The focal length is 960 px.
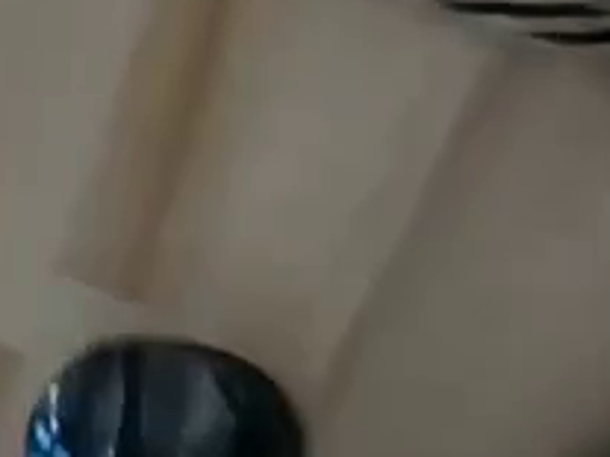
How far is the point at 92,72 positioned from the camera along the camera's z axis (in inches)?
10.72

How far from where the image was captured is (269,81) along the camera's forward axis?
0.913ft

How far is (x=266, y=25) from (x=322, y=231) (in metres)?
0.062

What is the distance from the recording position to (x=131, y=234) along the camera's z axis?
288 mm

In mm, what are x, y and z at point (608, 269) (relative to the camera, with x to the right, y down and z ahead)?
(86, 13, 304)

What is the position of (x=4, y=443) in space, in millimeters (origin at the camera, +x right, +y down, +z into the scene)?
(-100, 72, 306)

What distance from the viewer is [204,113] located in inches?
10.98

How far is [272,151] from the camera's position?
284mm

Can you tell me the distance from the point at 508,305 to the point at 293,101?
3.54 inches

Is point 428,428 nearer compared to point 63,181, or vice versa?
point 63,181

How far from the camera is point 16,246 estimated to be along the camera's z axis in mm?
286

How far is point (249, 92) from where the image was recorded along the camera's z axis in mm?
278

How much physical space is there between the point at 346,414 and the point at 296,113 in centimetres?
9.8

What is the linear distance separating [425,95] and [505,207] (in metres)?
0.041

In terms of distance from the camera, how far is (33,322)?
29.4 centimetres

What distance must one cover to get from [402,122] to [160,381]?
0.104 m

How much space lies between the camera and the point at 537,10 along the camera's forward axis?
0.275 meters

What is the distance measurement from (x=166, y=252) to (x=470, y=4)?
4.19 inches

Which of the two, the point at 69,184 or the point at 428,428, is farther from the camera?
the point at 428,428

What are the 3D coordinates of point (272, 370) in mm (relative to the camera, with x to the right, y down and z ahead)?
(-11, 45, 306)
